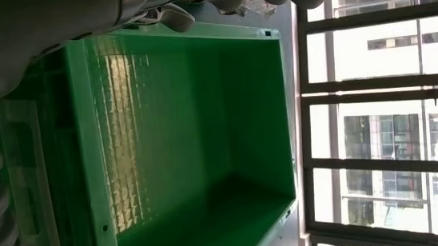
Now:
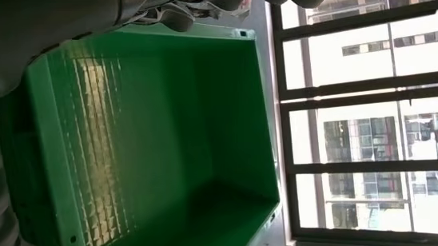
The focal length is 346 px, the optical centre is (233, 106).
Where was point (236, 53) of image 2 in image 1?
[260, 53]
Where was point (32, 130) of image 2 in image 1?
[71, 129]
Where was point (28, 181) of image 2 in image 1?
[65, 174]
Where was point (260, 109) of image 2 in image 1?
[281, 108]
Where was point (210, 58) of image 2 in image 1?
[234, 55]
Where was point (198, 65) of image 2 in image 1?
[222, 62]
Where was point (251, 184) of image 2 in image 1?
[268, 179]
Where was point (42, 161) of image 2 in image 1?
[79, 157]
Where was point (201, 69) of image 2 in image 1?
[225, 66]
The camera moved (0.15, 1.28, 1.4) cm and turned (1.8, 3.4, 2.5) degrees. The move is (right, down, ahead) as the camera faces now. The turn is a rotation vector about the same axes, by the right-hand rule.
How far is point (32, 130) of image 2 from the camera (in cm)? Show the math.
In image 1: (71, 129)
Lens distortion: small
Corrected for the turn = (71, 129) rotated by (-1.8, -3.4, -2.5) degrees = (46, 149)
Disparity in y = 149 - 130 = 19 px
Pixels from centre = 149 - 106 = 43 px
Depth = (focal length × move down - pixels from centre × move ahead) / disparity = (346 × 1.28 - 43 × 1.4) / 19 = (442.88 - 60.2) / 19 = 382.68 / 19 = 20.1 cm
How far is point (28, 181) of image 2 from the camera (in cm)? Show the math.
In image 1: (65, 174)
Lens distortion: small
Corrected for the turn = (65, 174) rotated by (-1.8, -3.4, -2.5) degrees = (41, 196)
Disparity in y = 196 - 181 = 15 px
Pixels from centre = 196 - 106 = 90 px
Depth = (focal length × move down - pixels from centre × move ahead) / disparity = (346 × 1.28 - 90 × 1.4) / 15 = (442.88 - 126) / 15 = 316.88 / 15 = 21.1 cm
